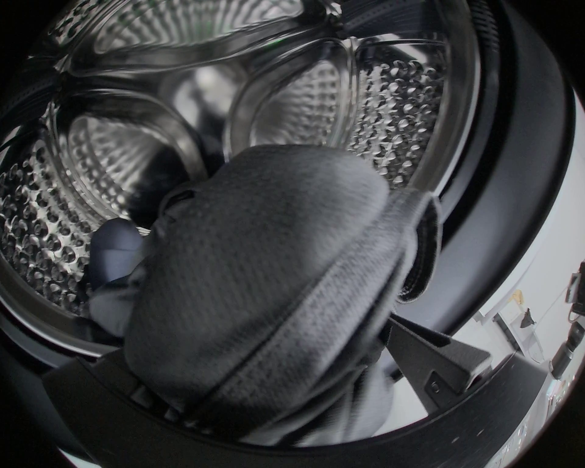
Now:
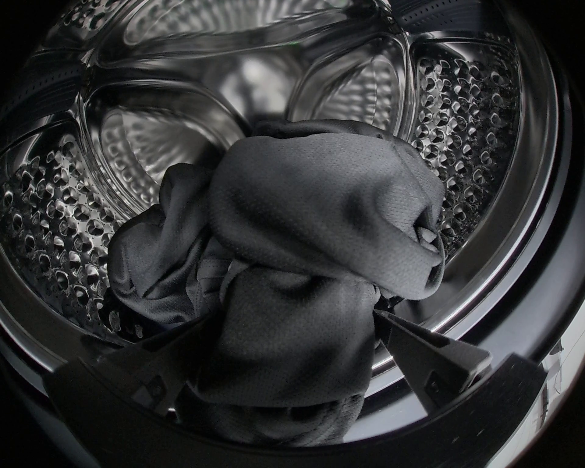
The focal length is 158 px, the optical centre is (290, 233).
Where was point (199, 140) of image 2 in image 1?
[154, 144]
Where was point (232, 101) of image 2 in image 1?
[182, 110]
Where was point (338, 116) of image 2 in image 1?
[277, 117]
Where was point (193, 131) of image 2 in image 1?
[148, 135]
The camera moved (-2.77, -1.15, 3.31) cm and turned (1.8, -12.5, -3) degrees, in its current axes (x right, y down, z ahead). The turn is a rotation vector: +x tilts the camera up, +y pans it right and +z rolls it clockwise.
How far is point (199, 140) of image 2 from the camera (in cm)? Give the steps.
Match in image 1: (154, 144)
Lens distortion: too large to triangulate
Estimated depth ≈ 15.3 cm
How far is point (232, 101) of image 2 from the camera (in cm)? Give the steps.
Match in image 1: (182, 110)
Lens distortion: too large to triangulate
Estimated depth ≈ 13.0 cm
